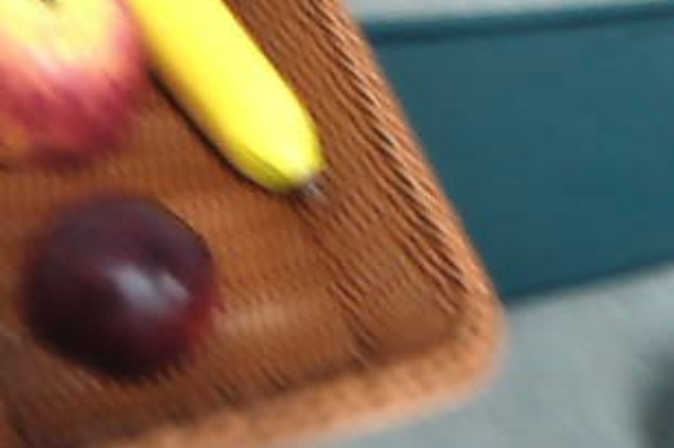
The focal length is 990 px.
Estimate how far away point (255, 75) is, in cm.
38.8
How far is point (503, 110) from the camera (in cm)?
49.6
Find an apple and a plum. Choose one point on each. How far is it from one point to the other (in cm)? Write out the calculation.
Apple: pixel (36, 53), depth ≈ 33.2 cm
Plum: pixel (121, 286), depth ≈ 31.4 cm
Gap in the image plane ≈ 8.5 cm
Depth gap = 33.2 − 31.4 = 1.8 cm
Total distance = √(gap in the image plane² + depth gap²) = √(8.5² + 1.8²) = 8.7 cm
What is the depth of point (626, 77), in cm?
54.1
